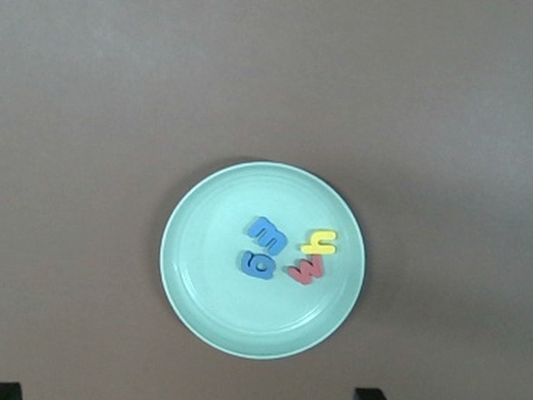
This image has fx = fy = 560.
What's the minimum gripper opening that fits around the blue plate, in inches?
8
